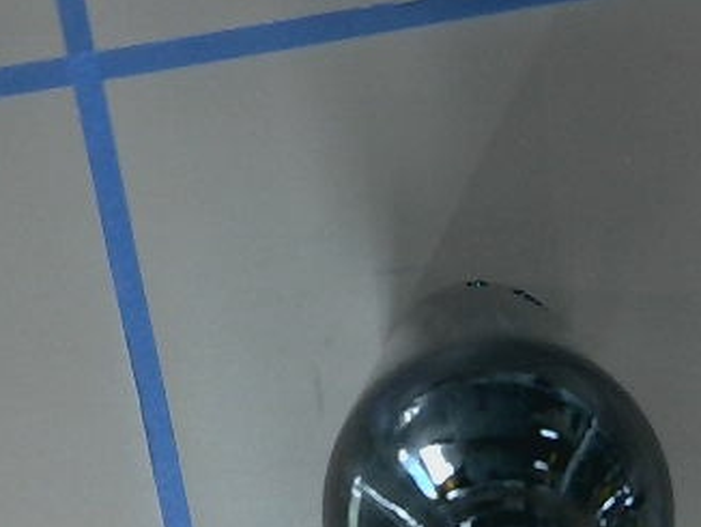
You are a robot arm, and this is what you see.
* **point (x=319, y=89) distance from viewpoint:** 0.344 m.
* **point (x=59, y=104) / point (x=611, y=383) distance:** 0.229 m.
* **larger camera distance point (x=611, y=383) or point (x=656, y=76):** Point (x=656, y=76).
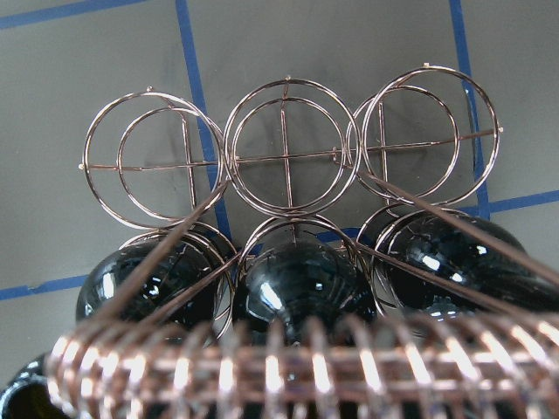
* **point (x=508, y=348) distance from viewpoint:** 0.068 m.
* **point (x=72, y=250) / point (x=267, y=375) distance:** 0.343 m.
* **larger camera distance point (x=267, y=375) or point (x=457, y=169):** Point (x=457, y=169).
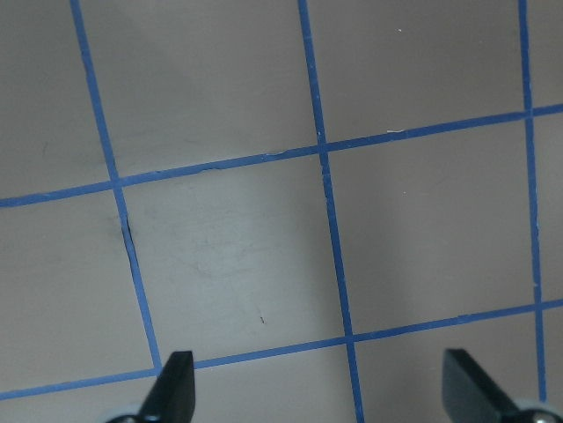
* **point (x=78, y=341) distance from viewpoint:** 0.495 m.
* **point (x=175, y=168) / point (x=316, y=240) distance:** 0.183 m.
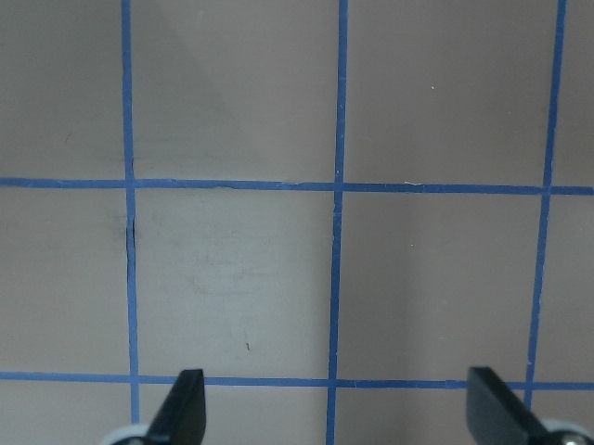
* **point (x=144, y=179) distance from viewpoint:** 0.492 m.
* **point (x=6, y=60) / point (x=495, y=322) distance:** 0.636 m.
